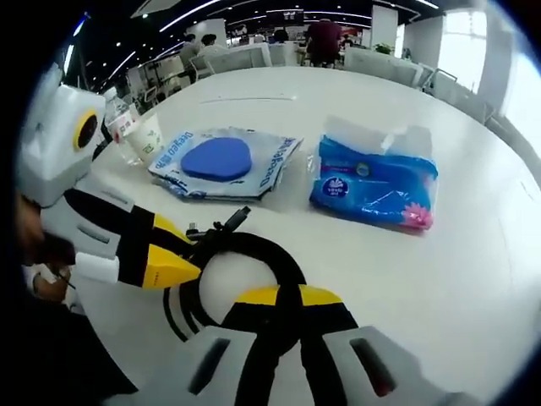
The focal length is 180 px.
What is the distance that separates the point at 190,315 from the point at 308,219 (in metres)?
0.144

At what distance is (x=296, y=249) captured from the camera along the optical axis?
0.520 ft

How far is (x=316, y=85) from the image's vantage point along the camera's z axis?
0.473 meters

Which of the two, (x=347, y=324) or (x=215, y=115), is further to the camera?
(x=215, y=115)

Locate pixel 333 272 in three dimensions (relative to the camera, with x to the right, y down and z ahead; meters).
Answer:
(0.042, 0.057, 0.142)

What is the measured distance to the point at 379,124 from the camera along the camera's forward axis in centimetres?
29.7

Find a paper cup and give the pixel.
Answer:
(154, 135)

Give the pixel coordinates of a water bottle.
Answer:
[118, 125]

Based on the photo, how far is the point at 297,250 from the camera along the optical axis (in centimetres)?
15.7

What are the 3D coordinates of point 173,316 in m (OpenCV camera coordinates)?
(-0.104, 0.102, 0.119)

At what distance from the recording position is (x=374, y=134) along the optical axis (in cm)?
13.3

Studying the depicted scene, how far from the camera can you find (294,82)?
50.8 centimetres

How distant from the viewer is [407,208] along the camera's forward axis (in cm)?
15.1

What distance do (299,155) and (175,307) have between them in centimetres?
23.6

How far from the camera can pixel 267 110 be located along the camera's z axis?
34.9cm

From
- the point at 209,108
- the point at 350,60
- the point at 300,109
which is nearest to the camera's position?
the point at 300,109

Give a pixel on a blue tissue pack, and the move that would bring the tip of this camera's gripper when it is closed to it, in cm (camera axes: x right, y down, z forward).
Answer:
(376,183), offset (8.3, -8.0, 3.8)

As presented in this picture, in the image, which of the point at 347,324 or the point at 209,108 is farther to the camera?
the point at 209,108

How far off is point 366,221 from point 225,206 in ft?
0.501

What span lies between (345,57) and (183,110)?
82.6 centimetres
